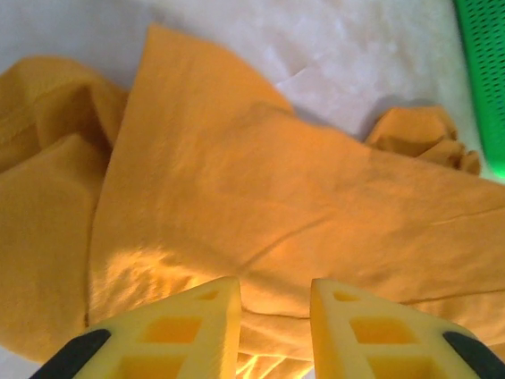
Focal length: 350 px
is the cloth at (218, 186) left of the jaws
A. No
B. Yes
Answer: B
How far is the cloth at (218, 186) from where the picture was taken?
A. 2.5 cm
B. 8.3 cm
C. 15.1 cm
D. 4.6 cm
Answer: C
